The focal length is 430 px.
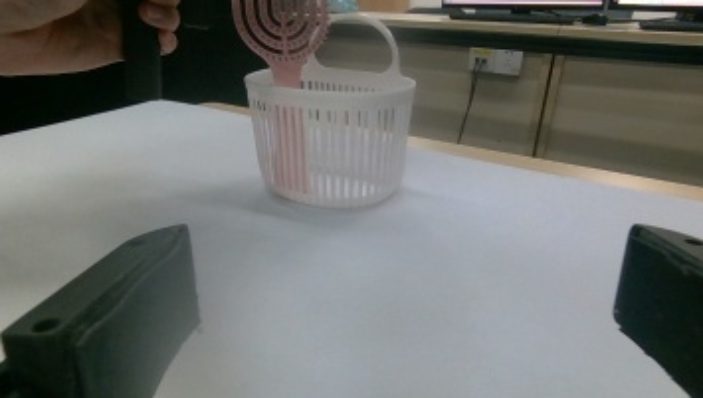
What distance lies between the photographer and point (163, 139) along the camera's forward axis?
51.0cm

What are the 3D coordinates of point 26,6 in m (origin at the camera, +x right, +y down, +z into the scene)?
(-0.177, -0.105, 0.242)

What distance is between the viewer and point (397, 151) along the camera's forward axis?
1.122 ft

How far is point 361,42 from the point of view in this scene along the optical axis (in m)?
1.62

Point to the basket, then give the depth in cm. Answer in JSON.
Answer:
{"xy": [331, 151], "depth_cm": 31.7}

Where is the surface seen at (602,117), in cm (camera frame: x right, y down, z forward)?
(79.8, -25.8, 133.9)

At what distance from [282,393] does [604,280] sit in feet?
0.66

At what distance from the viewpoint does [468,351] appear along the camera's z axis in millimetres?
208

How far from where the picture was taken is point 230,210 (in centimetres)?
34.5

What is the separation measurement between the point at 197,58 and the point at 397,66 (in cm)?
109.2

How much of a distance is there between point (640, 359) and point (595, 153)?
4.524 ft

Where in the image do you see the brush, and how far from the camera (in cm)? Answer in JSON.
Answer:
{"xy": [276, 32], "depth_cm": 32.5}

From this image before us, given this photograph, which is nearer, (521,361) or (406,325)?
(521,361)

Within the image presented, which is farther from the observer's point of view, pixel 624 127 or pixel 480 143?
pixel 480 143

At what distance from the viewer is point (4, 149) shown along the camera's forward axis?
19.01 inches

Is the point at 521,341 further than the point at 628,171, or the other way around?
the point at 628,171

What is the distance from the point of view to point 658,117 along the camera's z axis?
4.148 feet

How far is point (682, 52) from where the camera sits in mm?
1173

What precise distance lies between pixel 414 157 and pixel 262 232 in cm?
20.0
